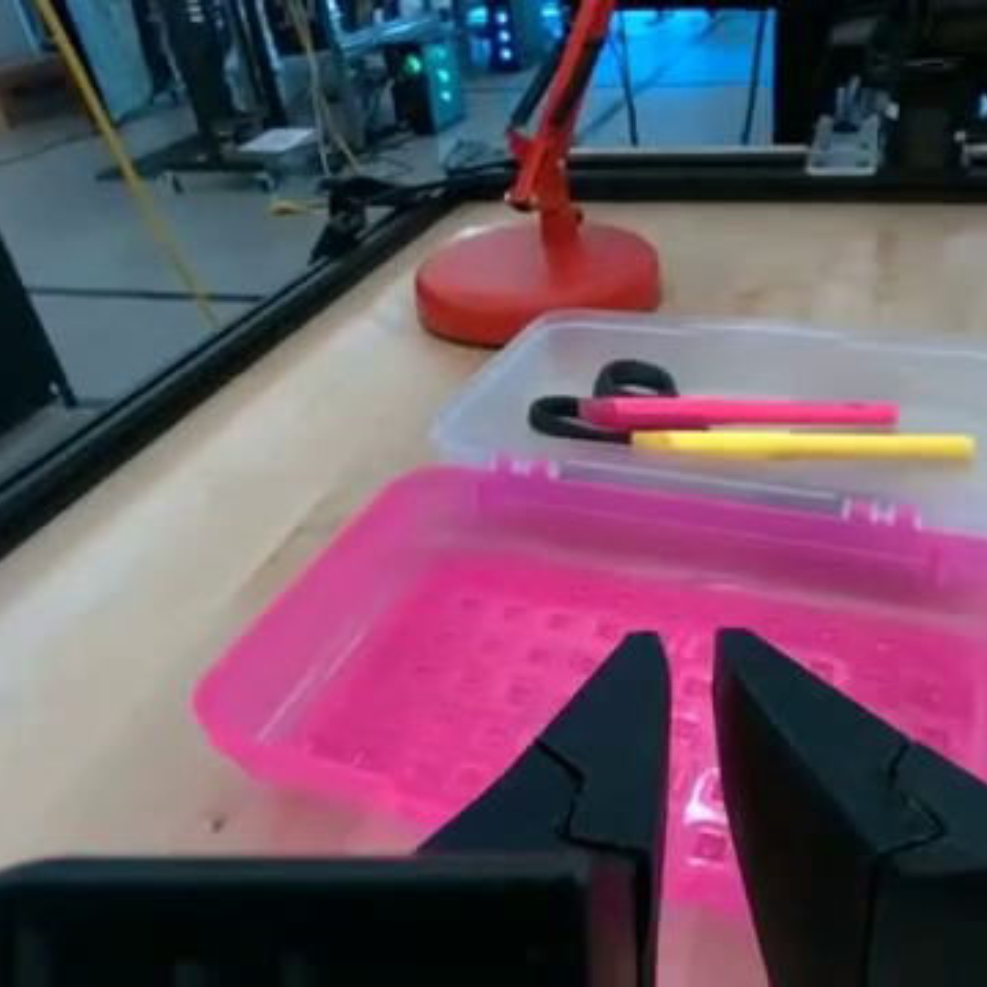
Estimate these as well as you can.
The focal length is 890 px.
remaining stroke from the jaw tips to the yellow pen at <812, 442> (inches)	10.4
end effector lateral offset to the yellow pen at <812, 442> (inches; positive means right)	3.1
